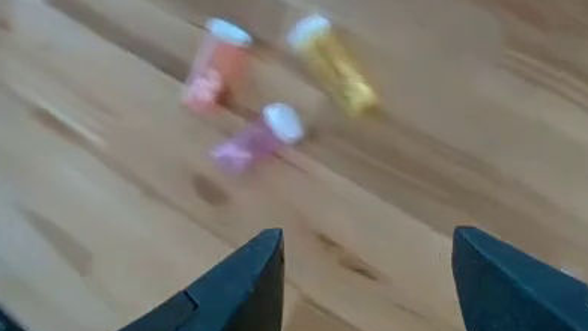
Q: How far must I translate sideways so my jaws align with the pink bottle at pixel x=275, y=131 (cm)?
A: left 4.9 cm
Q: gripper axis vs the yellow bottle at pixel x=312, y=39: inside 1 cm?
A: nope
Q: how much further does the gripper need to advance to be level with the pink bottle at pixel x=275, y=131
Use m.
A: 0.233 m
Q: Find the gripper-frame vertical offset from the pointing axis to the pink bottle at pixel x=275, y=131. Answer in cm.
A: down 4.5 cm
